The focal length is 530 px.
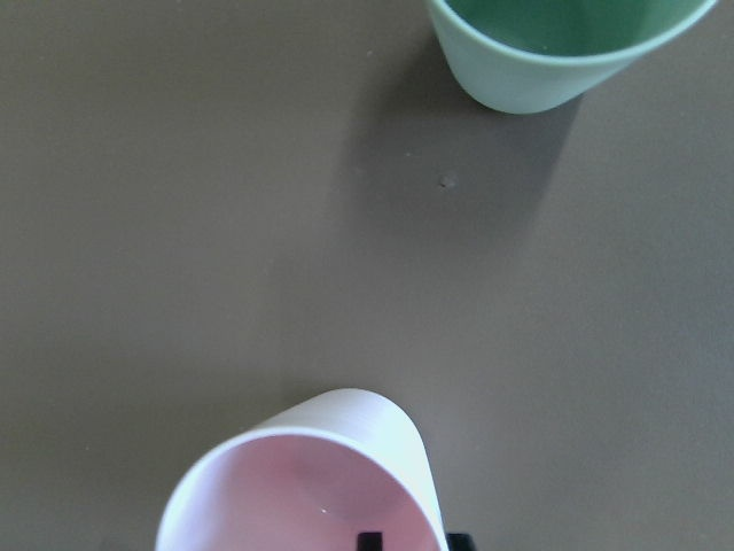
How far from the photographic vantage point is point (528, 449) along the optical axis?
0.204 metres

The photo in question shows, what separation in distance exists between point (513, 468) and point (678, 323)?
8.2 centimetres

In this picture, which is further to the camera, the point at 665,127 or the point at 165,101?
the point at 165,101

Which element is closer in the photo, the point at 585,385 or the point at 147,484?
the point at 585,385

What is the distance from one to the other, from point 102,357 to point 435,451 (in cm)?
14.7

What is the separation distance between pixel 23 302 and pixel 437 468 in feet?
0.631

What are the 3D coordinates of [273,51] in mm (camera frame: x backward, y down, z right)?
(-212, -89, -38)

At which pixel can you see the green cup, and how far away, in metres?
(551, 45), 0.195 metres

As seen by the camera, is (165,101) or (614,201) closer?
(614,201)

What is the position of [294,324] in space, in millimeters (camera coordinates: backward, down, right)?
(-216, 21, -30)

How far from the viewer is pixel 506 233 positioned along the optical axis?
20.2cm

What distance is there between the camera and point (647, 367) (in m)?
0.196

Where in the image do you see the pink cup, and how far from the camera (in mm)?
(298,483), 208 mm

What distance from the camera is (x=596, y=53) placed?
0.188m

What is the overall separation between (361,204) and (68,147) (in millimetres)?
131

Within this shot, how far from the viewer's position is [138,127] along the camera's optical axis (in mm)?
222

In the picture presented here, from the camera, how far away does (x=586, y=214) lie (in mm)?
197

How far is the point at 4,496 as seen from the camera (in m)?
0.239

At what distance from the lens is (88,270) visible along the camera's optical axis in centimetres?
22.8
